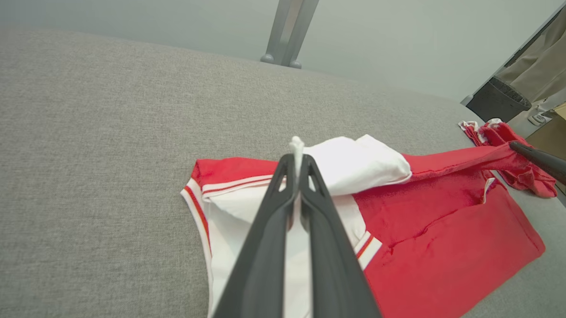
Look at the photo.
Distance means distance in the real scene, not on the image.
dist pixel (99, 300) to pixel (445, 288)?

about 27.3 cm

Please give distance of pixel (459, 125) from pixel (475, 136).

about 4.1 cm

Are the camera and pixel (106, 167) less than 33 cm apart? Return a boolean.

true

